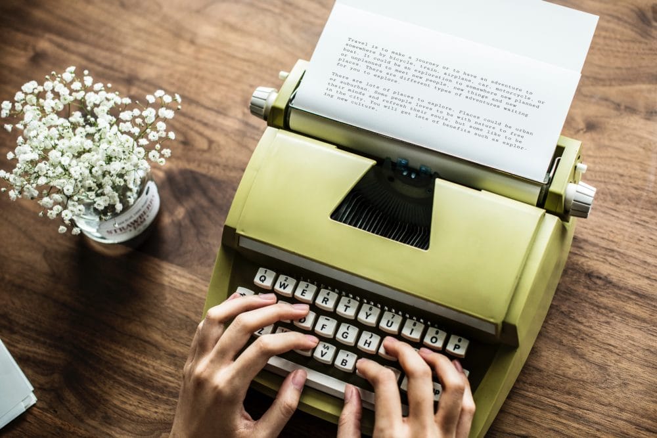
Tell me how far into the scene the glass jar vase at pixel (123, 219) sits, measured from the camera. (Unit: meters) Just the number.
0.840
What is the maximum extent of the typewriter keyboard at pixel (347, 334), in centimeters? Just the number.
20.4
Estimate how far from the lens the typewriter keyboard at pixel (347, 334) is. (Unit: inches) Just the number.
30.8
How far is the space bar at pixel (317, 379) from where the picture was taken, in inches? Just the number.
31.0
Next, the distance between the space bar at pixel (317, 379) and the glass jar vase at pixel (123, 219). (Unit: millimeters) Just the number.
226
